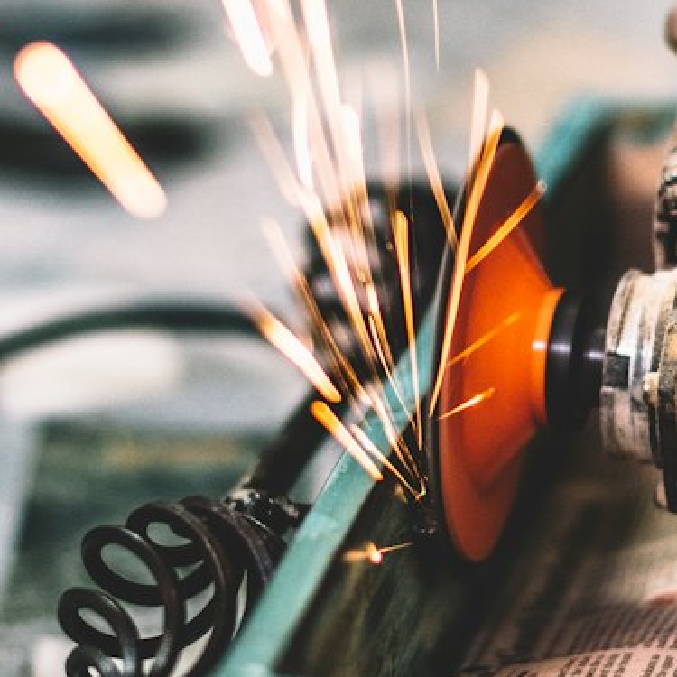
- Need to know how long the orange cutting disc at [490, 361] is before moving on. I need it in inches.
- 4.2in
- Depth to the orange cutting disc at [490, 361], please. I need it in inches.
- 26.7in
